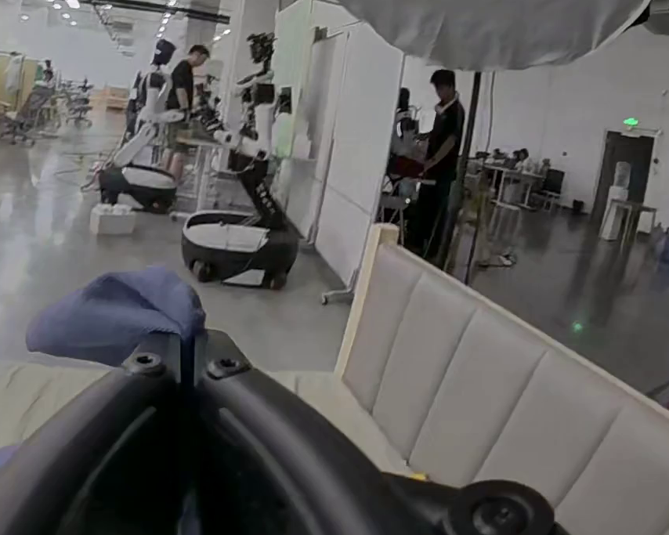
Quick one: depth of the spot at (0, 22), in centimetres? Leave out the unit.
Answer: 468.0
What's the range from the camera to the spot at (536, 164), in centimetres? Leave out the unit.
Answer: 850.7
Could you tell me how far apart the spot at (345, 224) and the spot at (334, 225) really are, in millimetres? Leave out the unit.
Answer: 226
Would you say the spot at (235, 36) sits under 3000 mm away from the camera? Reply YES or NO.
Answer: NO
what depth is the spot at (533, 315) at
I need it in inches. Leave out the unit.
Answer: 141.4
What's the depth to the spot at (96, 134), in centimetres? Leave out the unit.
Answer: 567.5
